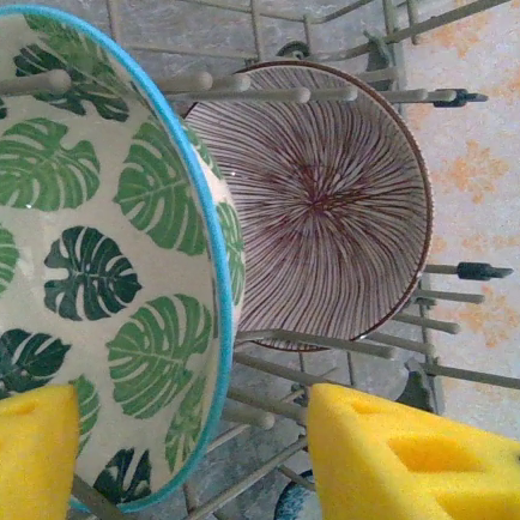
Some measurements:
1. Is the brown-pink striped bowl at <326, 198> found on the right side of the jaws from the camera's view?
Yes.
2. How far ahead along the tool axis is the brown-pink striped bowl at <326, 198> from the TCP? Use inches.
5.1
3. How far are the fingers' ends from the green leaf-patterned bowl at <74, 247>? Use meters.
0.085
